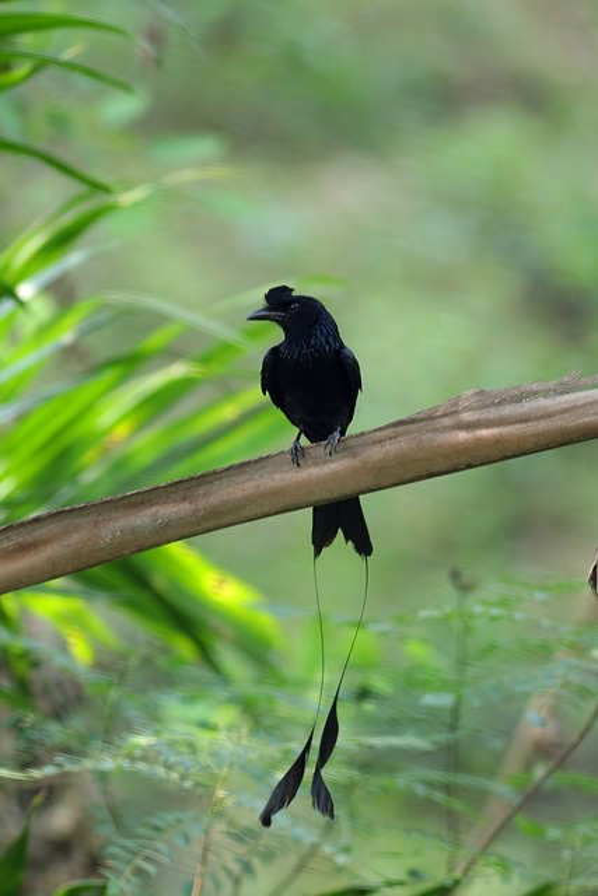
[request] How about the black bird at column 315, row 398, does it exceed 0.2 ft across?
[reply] Yep.
